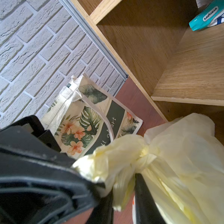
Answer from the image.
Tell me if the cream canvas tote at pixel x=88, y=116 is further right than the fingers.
Nope.
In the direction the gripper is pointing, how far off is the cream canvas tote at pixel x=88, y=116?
Approximately 214 millimetres.
